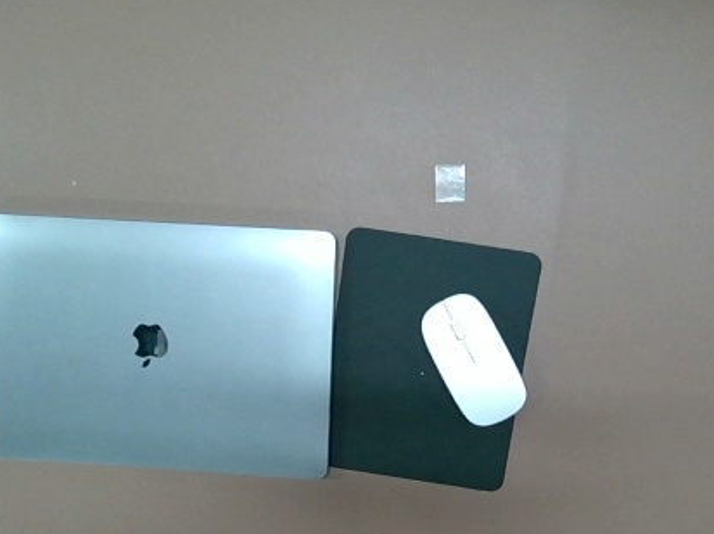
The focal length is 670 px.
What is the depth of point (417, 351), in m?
0.568
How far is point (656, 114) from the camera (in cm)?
53.2
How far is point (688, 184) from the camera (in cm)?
53.9
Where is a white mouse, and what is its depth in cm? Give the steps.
Location: (469, 351)
Opposite edges: (442, 302), (503, 418)
Span in the image = sqrt((503 - 442)^2 + (418 - 302)^2) = 131 px
Physical span ≈ 10.7 cm
Depth = focal length * physical span / span in the image = 670 * 10.7 / 131 = 54.7 cm
